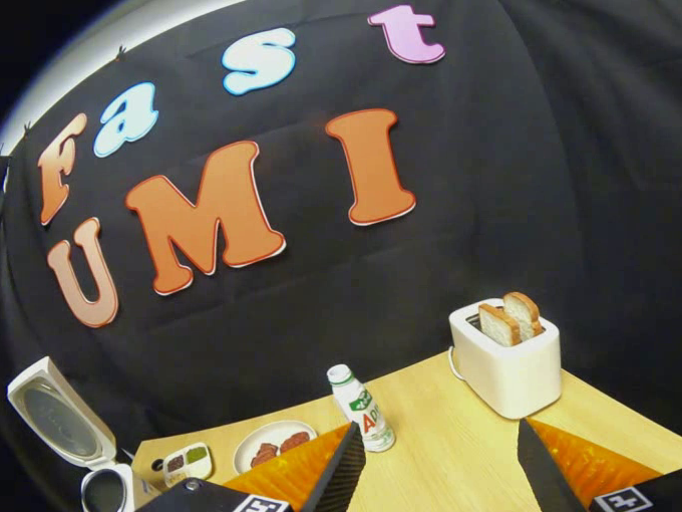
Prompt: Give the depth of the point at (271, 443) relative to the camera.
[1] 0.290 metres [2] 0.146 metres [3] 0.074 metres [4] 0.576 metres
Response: [4] 0.576 metres

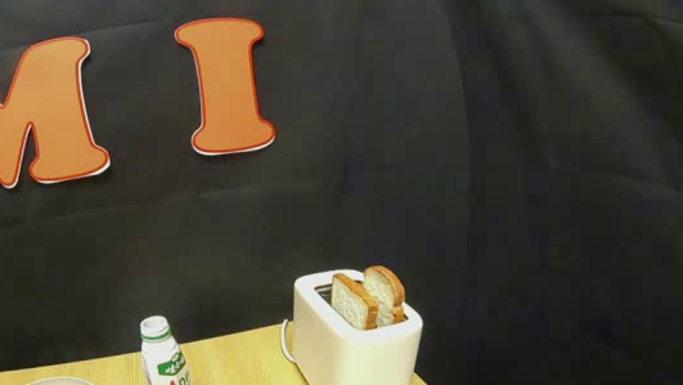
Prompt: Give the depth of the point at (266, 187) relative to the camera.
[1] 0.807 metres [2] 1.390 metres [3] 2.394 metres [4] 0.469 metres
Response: [1] 0.807 metres

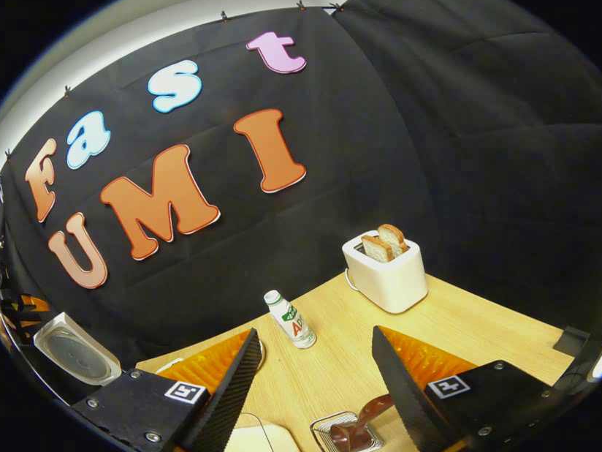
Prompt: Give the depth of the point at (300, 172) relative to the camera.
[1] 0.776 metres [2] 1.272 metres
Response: [1] 0.776 metres

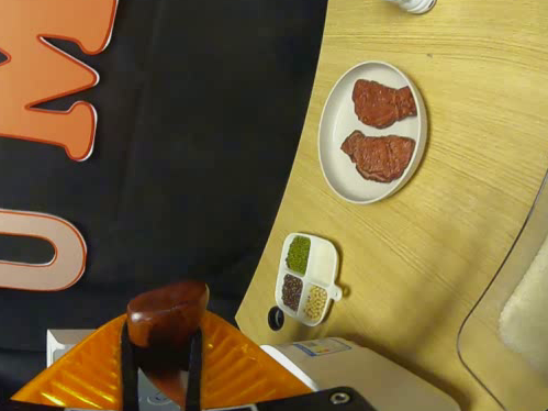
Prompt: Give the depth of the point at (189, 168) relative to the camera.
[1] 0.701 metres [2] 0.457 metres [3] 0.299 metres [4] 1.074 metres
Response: [1] 0.701 metres

